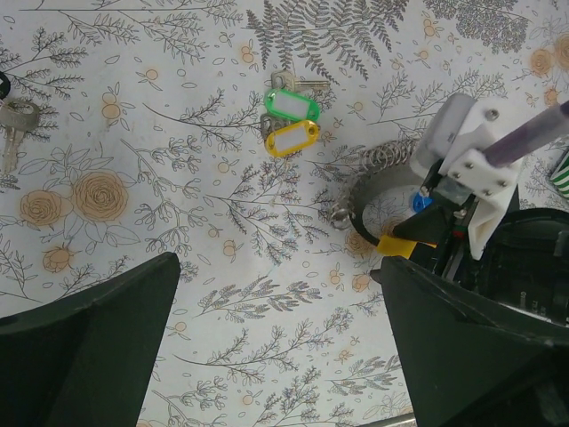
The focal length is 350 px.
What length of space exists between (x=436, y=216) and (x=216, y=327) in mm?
198

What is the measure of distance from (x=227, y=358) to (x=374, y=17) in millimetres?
332

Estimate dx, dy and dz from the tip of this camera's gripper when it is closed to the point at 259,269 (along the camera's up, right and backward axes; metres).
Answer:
(-0.026, -0.020, -0.148)

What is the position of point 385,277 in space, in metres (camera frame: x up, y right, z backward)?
(-0.026, 0.043, -0.149)

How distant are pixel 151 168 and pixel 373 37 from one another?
230mm

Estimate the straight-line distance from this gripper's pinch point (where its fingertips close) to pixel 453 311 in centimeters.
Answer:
7.7

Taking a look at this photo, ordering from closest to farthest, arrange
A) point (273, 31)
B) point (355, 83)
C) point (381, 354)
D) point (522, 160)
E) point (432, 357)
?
point (432, 357) < point (522, 160) < point (273, 31) < point (355, 83) < point (381, 354)

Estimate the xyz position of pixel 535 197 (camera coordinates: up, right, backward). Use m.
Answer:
(0.023, 0.273, -0.375)

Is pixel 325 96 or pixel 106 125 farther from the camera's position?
pixel 325 96

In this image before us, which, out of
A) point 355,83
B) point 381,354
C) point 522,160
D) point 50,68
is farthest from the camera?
point 381,354

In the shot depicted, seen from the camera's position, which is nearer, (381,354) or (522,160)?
(522,160)

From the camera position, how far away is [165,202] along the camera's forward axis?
0.28 meters

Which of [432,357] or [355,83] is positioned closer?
[432,357]

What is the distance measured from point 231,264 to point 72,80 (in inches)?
7.25

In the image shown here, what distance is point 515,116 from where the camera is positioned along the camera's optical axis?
36.2 centimetres

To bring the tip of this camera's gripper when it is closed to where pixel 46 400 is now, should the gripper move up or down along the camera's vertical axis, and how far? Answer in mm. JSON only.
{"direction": "down", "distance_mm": 18}

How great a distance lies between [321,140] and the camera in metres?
0.31

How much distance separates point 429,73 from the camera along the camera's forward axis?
1.091 feet

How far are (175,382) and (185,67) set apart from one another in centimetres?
25.6

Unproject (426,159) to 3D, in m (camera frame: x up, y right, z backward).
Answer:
(0.028, 0.067, -0.164)

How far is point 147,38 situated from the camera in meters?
0.27

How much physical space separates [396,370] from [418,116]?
24.9 cm

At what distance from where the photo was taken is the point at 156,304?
0.12 meters

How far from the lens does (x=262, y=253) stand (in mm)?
298

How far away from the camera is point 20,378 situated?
0.06 meters

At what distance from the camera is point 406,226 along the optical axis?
0.30 m

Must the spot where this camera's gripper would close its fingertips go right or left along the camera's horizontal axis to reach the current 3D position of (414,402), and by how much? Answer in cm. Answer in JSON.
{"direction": "right", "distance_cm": 4.6}
